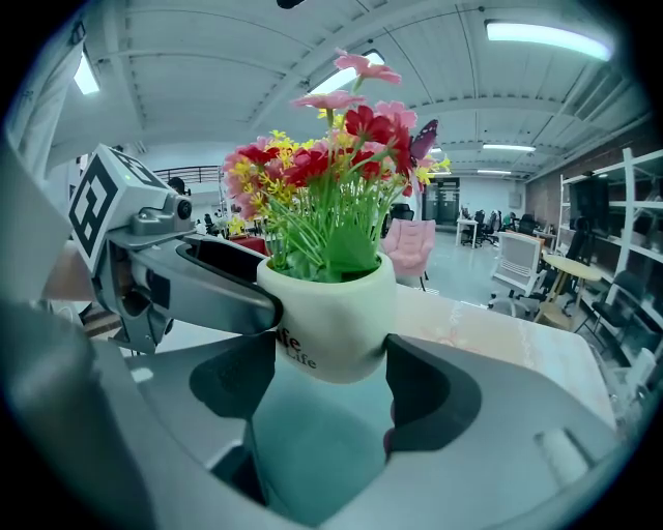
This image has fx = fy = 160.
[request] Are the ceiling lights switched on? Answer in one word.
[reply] Yes
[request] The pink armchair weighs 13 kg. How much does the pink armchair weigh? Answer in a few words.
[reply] 13 kg
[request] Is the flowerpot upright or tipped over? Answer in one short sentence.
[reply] The flowerpot is upright.
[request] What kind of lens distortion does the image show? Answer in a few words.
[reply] Wide-angle fisheye distortion
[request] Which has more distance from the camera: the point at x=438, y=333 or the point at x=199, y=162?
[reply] the point at x=199, y=162
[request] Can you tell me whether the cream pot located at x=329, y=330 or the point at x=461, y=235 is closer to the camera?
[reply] the cream pot located at x=329, y=330
